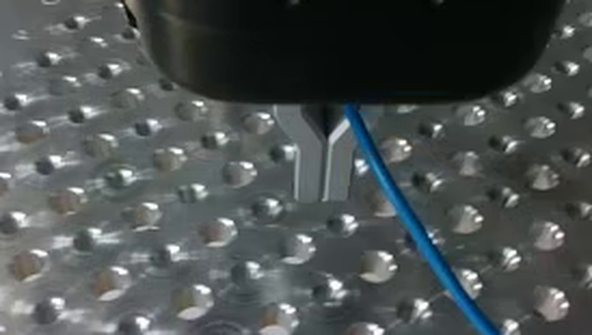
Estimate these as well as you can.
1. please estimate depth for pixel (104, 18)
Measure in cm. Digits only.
21.9
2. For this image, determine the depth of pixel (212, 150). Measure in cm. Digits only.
18.3
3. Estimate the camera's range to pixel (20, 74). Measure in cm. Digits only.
19.9
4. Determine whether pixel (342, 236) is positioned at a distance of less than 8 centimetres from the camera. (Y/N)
N
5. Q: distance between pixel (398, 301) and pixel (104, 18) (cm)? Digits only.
13.7
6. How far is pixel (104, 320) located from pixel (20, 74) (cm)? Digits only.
9.2
